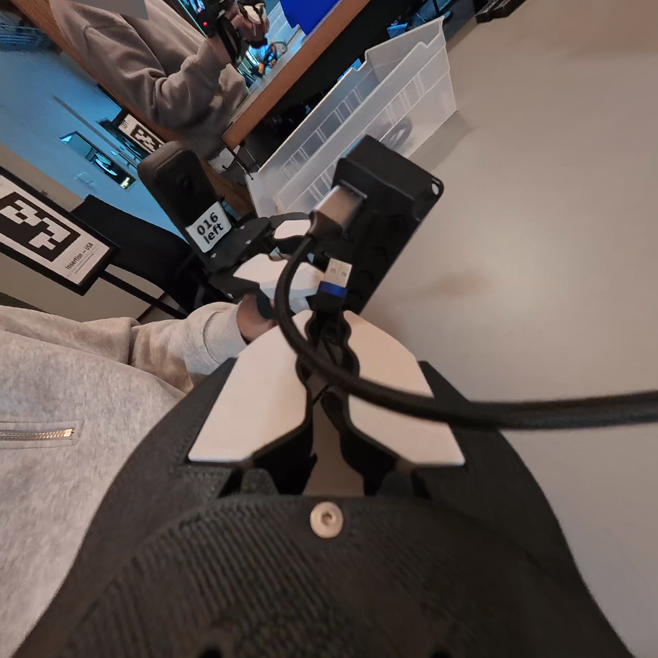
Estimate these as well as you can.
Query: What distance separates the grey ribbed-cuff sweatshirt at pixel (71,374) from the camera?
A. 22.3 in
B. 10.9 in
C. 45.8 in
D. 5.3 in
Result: B
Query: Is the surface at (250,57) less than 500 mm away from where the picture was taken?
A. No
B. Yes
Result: A
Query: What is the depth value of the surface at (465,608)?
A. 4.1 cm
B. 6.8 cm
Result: A
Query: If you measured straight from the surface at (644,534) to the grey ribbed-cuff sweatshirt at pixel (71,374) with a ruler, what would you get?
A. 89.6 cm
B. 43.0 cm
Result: B
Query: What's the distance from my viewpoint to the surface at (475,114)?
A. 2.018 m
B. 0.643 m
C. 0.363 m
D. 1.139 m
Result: C
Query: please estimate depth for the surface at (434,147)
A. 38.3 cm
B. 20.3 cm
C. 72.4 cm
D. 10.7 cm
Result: A
